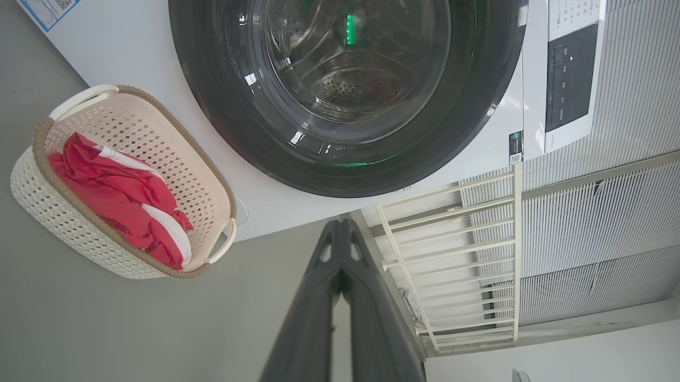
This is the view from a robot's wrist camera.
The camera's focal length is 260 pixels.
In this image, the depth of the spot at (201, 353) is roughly 19.0 inches.
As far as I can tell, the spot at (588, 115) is 16.8 inches from the camera.
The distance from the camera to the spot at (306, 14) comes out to 15.0 inches.
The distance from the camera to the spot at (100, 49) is 15.1 inches.
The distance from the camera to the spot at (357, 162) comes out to 17.6 inches.
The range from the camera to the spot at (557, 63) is 14.6 inches.
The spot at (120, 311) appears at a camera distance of 15.0 inches.
